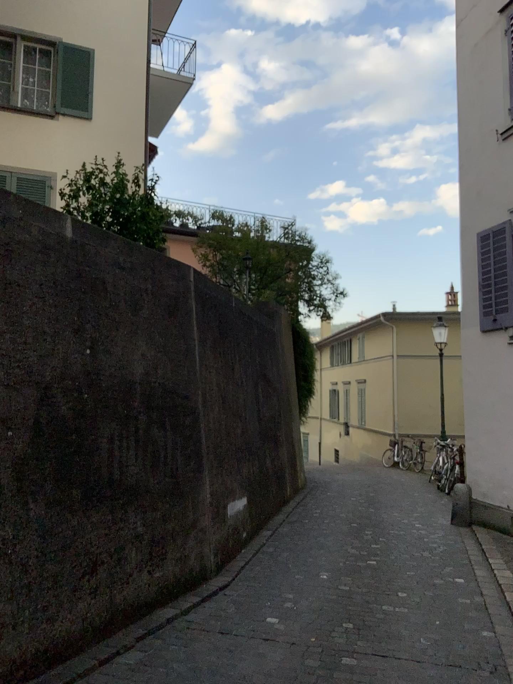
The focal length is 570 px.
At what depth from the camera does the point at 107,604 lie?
3.64 meters

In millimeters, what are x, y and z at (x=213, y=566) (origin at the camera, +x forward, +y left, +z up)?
(4980, 380, -1965)

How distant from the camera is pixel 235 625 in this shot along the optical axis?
3.91m

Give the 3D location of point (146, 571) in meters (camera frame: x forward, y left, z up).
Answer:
(4.10, 0.79, -1.66)

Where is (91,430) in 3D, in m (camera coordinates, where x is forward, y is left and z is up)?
(3.71, 1.08, -0.58)

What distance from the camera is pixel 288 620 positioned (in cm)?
403

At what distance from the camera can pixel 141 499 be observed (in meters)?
4.17

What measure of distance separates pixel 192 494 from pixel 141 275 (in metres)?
1.88

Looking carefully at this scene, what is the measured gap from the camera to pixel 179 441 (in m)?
4.76

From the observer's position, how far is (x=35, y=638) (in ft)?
9.98

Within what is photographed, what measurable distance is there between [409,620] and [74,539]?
2.42 meters

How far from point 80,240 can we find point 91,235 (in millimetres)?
161

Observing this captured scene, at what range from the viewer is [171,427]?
4.66 meters

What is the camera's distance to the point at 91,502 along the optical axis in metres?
3.64

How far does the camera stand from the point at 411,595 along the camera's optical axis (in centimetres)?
461
